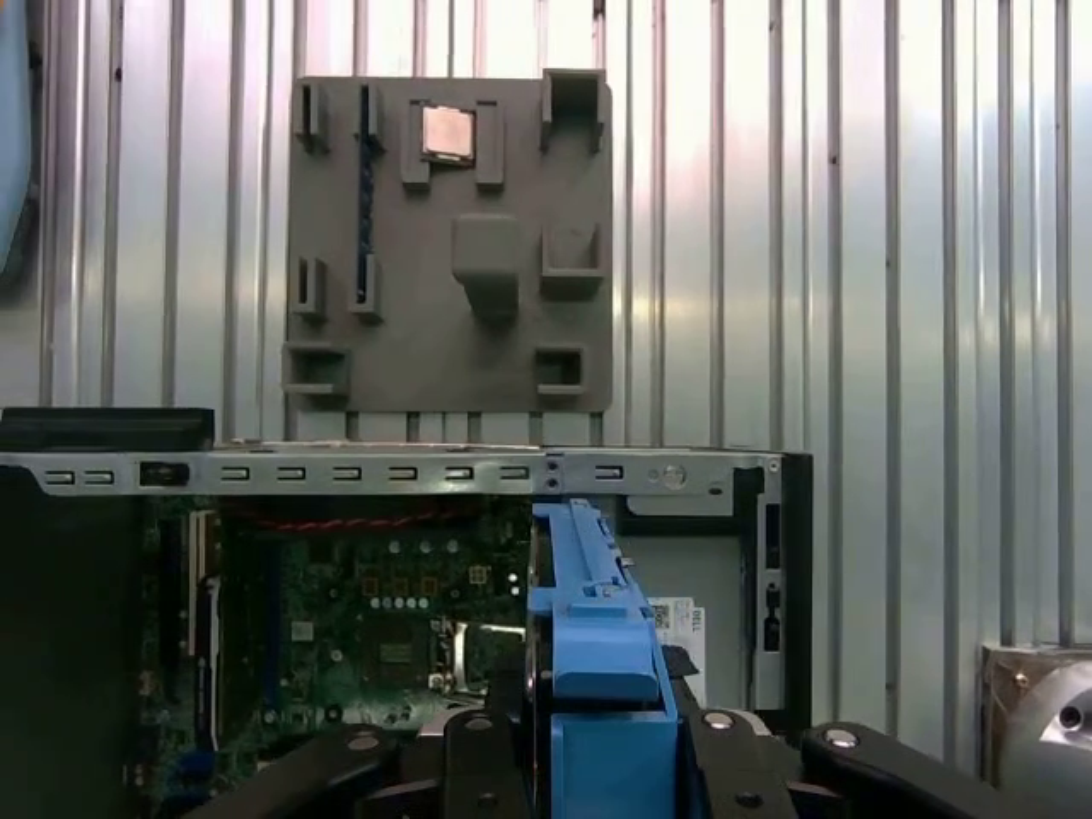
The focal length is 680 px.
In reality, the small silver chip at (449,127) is 3.1 centimeters wide.
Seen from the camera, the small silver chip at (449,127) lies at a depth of 42.9 centimeters.
